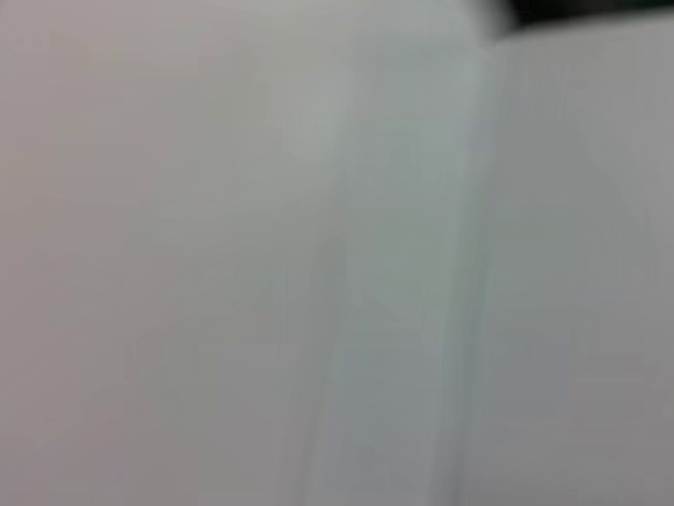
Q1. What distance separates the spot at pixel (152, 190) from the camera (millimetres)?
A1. Roughly 460 mm.

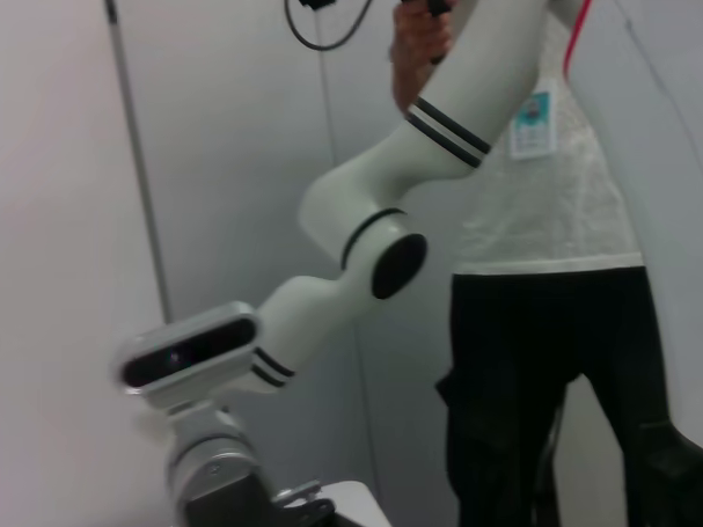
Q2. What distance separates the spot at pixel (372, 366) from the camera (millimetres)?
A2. Roughly 1603 mm.

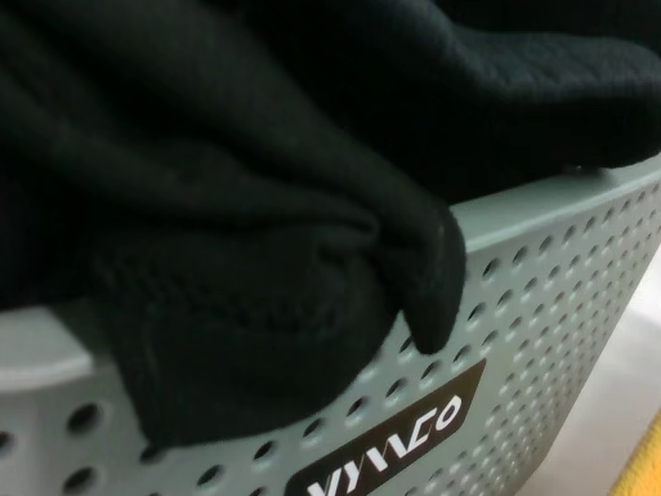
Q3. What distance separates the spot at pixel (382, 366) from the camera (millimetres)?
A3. Roughly 127 mm.

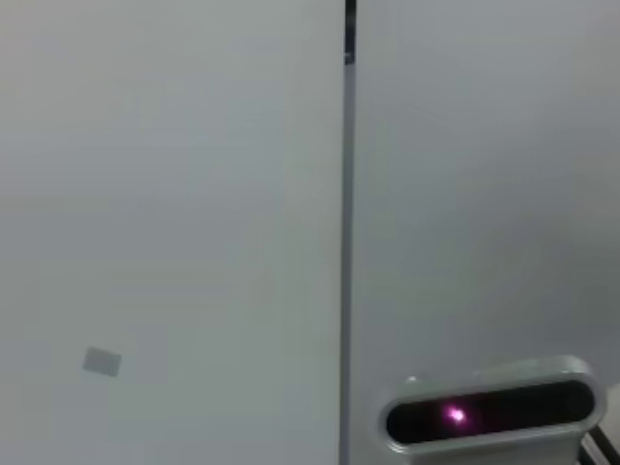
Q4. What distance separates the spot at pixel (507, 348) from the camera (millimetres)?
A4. Roughly 1502 mm.

